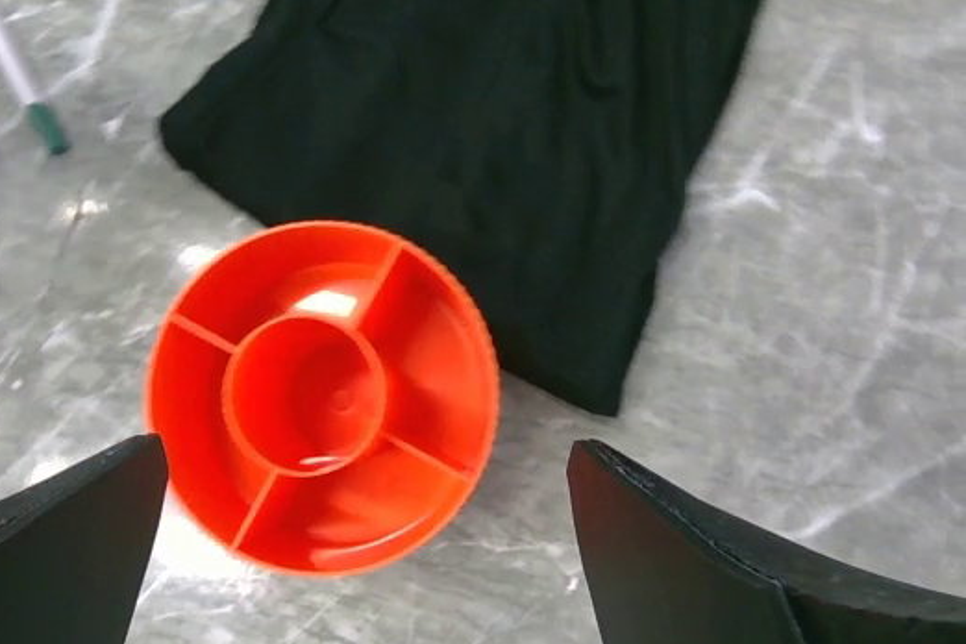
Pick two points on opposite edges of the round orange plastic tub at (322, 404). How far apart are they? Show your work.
Actual size ≈ 15.0 cm
Edges: (264, 231), (385, 563)
Size in pixels = √((385 − 264)² + (563 − 231)²) = 353 px
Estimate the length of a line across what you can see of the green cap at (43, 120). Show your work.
Actual size ≈ 3.3 cm
Edges: (35, 103), (60, 153)
Size in pixels = √((60 − 35)² + (153 − 103)²) = 56 px
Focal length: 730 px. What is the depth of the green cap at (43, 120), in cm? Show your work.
Distance from the camera = focal length × actual size ÷ size in pixels = 730 × 3.3 ÷ 56 = 43.0 cm
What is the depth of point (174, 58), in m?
0.426
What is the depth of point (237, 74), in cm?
39.0
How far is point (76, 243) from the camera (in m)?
0.422
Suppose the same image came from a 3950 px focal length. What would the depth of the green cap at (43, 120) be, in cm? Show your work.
Distance from the camera = focal length × actual size ÷ size in pixels = 3950 × 3.3 ÷ 56 = 232.8 cm
